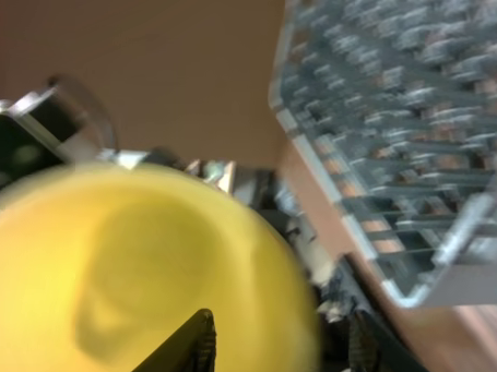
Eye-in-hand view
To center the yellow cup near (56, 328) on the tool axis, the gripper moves 8.6 cm to the left and 3.1 cm down.
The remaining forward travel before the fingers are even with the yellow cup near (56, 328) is 2.8 cm.
